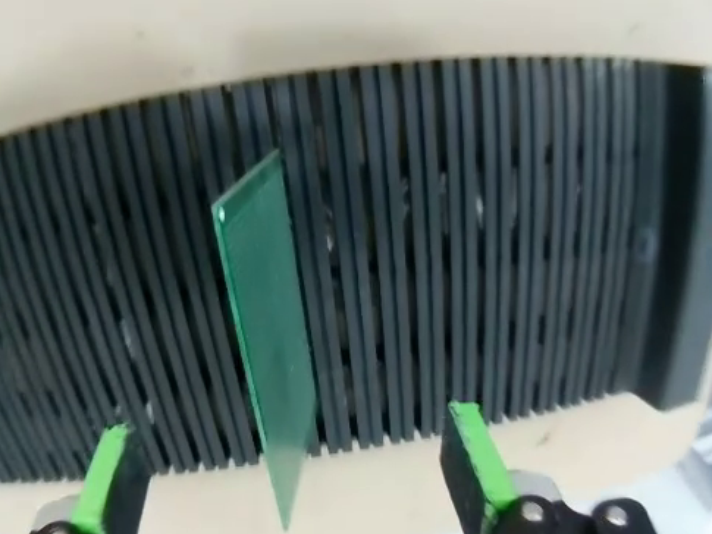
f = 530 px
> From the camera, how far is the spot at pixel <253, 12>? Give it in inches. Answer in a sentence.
The range from the camera to the spot at pixel <253, 12> is 7.6 inches.
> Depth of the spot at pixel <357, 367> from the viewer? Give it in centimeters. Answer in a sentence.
In camera coordinates, the spot at pixel <357, 367> has a depth of 23.4 centimeters.
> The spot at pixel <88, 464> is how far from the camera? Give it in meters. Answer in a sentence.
The spot at pixel <88, 464> appears at a camera distance of 0.234 meters.
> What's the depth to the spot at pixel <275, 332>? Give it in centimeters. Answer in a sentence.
From where the picture was taken, the spot at pixel <275, 332> is about 18.3 centimeters away.
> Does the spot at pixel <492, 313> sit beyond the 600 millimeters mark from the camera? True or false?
false
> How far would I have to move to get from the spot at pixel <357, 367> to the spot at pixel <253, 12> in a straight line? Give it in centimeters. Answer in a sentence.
The direct distance between the spot at pixel <357, 367> and the spot at pixel <253, 12> works out to 15.8 centimeters.
